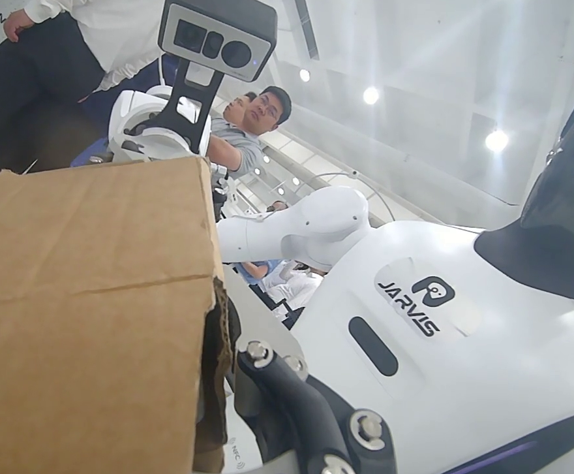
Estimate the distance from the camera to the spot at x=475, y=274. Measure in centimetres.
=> Approx. 33.4 centimeters.
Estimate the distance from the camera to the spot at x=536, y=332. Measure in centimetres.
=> Approx. 29.8 centimeters.
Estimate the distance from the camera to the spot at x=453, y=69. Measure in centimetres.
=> Approx. 425.8 centimeters.
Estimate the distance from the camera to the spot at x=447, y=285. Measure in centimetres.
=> Approx. 32.2 centimeters.
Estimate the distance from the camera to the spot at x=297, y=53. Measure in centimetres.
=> Approx. 566.2 centimeters.
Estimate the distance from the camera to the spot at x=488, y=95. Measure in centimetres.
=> Approx. 415.1 centimeters.
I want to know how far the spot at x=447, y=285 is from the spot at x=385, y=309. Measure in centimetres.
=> Approx. 5.9 centimeters.
